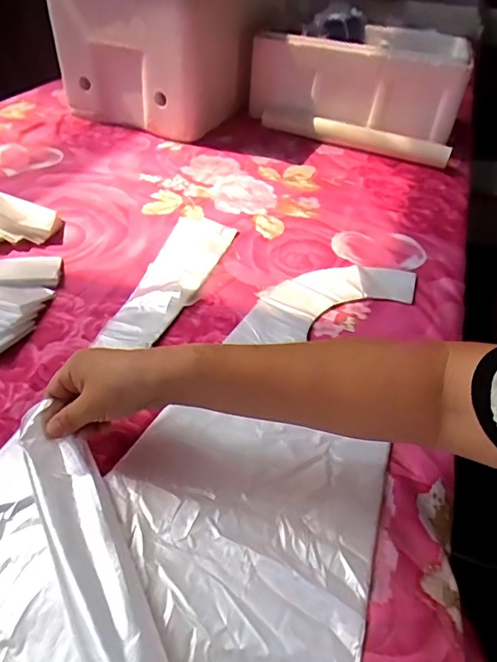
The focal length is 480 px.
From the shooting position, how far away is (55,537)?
313mm

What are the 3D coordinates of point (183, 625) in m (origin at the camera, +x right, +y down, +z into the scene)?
(-0.042, 0.191, 0.307)

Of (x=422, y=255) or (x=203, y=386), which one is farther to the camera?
(x=422, y=255)

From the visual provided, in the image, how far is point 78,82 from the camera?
87.3 cm

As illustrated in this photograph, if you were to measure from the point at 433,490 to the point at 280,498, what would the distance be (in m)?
0.129

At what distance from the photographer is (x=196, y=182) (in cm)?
77.8

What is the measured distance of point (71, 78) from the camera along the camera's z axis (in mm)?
877

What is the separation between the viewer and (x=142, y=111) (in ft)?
2.872

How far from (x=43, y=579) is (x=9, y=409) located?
161 mm

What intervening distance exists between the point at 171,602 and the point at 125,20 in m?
0.828

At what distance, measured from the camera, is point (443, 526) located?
14.95 inches

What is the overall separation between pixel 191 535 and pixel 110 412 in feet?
0.358

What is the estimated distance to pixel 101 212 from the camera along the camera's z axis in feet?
2.249

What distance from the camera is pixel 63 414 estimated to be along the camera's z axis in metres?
0.365

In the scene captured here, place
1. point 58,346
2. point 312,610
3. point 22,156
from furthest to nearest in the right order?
1. point 22,156
2. point 58,346
3. point 312,610

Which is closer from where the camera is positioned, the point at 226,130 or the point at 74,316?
the point at 74,316

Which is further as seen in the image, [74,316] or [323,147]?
[323,147]

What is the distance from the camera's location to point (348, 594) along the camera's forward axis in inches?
12.84

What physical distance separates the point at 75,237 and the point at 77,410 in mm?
354

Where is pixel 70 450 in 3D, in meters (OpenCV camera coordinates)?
(-0.137, 0.092, 0.366)

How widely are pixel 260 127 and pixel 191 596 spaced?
2.663 ft

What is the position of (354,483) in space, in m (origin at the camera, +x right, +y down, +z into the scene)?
(0.087, 0.125, 0.394)

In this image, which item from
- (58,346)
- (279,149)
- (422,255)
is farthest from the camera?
(279,149)
